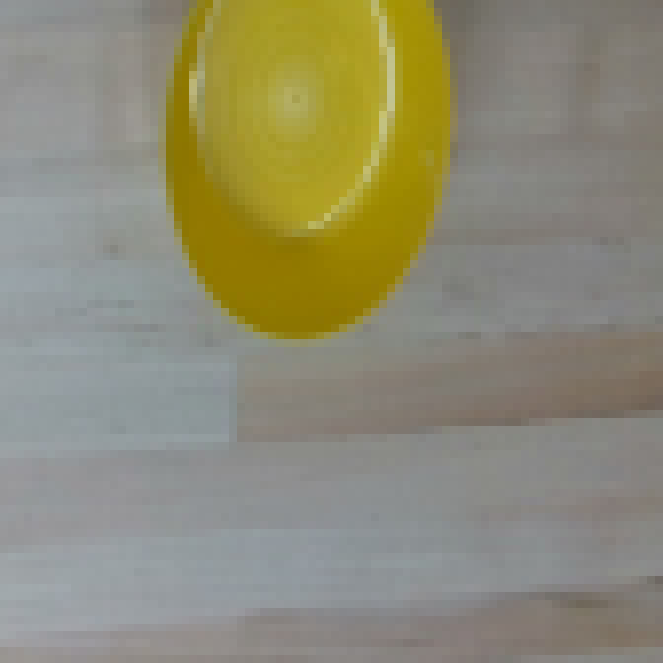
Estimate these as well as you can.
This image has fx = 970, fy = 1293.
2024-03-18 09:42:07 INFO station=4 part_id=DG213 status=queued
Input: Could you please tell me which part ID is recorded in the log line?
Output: DG213
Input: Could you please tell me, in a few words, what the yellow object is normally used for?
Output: Holding or serving food
Input: What's the camera depth reading for the yellow bowl near column 311, row 122 in centimetres? Number only.
Output: 40.9
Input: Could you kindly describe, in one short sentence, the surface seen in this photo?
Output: It is a pale wooden surface made of joined strips with visible grain.
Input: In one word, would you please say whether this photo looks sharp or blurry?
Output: Blurry
